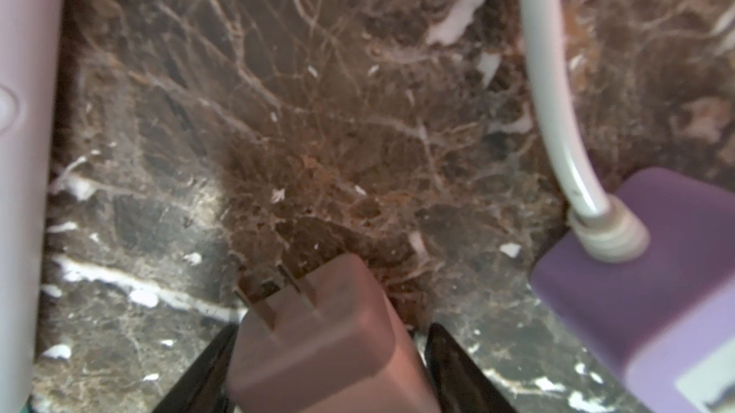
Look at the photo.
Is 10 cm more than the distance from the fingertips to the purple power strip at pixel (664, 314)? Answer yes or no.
yes
